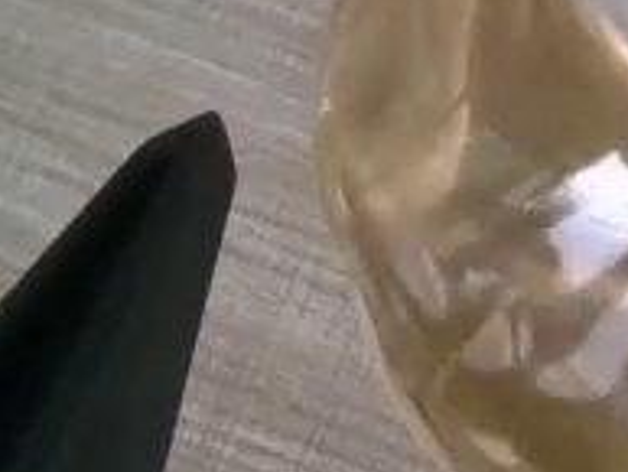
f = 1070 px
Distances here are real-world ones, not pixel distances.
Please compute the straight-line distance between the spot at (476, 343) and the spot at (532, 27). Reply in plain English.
The distance is about 2.2 inches.

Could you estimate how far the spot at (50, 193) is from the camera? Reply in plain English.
Depth: 7.7 inches.

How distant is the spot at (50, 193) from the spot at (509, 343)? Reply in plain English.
I'd say 3.3 inches.

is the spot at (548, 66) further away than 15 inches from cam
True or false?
false

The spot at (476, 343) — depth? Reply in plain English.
Approximately 6.9 inches.

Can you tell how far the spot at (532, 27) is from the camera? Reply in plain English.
Its depth is about 7.1 inches.

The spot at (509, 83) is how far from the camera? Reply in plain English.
Looks like 7.1 inches.

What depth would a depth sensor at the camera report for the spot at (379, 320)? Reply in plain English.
I'd estimate 7.2 inches.

